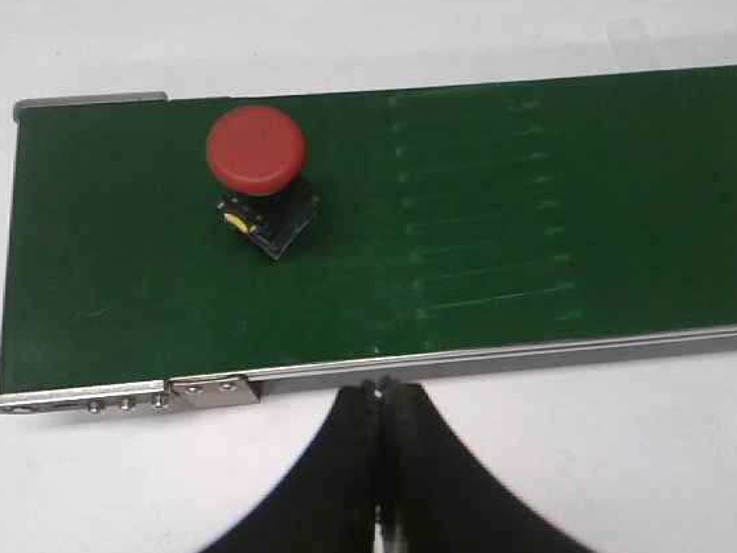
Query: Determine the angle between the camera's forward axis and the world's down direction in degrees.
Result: 19 deg
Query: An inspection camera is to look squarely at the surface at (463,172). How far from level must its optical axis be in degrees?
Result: 89 deg
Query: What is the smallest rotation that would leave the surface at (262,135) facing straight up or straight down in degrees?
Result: 5 deg
